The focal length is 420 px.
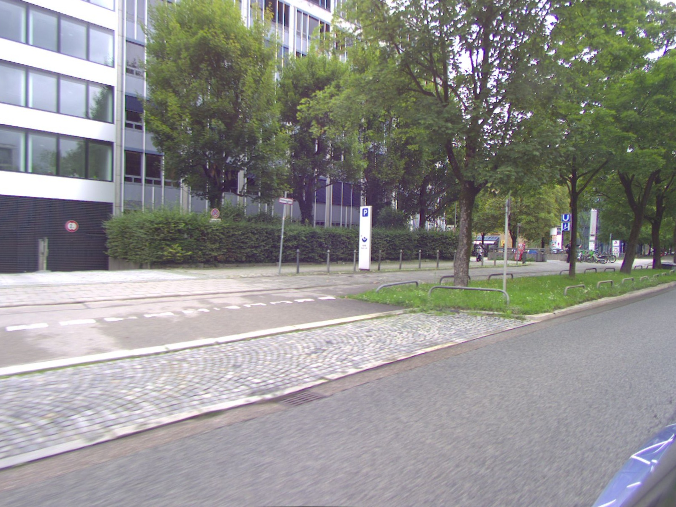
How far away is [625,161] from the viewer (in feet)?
52.0

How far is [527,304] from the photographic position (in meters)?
9.96

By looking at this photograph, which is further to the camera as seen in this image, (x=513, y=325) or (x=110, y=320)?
(x=513, y=325)

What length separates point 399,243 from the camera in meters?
27.6

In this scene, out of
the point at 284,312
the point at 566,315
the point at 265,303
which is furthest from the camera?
the point at 566,315

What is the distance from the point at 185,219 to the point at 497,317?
13.1m

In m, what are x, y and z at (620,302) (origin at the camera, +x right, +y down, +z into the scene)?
(8.24, 1.38, 12.92)

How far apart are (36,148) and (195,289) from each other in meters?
22.5

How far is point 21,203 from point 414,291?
68.5 feet

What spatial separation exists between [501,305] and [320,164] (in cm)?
1600

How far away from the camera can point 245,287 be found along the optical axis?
11.1 m

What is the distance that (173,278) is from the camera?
12.3 meters

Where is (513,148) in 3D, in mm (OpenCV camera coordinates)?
(4664, -2709, 11504)

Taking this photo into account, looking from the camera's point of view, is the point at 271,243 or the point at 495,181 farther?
the point at 271,243

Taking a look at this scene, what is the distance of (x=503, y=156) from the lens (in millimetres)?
12005

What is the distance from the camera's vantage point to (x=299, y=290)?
446 inches

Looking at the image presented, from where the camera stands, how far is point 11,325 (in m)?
6.10

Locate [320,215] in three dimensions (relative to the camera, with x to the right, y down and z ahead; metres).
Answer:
(-1.51, -3.05, 34.56)

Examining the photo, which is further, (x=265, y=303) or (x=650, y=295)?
(x=650, y=295)

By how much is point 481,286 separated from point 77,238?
20980 mm

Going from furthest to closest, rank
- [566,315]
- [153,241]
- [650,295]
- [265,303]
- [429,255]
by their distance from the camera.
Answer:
[429,255], [153,241], [650,295], [566,315], [265,303]

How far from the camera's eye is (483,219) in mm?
59045

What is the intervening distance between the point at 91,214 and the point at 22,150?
4.44 meters
